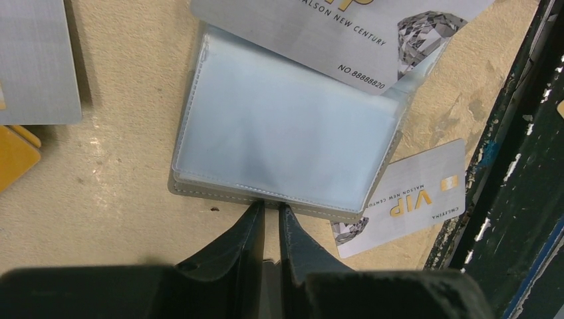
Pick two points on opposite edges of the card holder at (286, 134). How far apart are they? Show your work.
Actual size ~ 9.8 cm
Opposite edges: (186, 104), (396, 140)
Size in the image = sqrt((396 - 186)**2 + (140 - 104)**2) = 213 px
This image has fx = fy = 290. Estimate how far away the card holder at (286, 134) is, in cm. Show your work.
Depth = focal length * actual size / size in the image = 290 * 9.8 / 213 = 13.3 cm
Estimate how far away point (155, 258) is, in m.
0.152
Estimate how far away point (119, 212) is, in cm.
13.8
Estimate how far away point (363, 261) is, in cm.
18.3
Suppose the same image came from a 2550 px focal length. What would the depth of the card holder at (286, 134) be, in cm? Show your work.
Depth = focal length * actual size / size in the image = 2550 * 9.8 / 213 = 117.3 cm
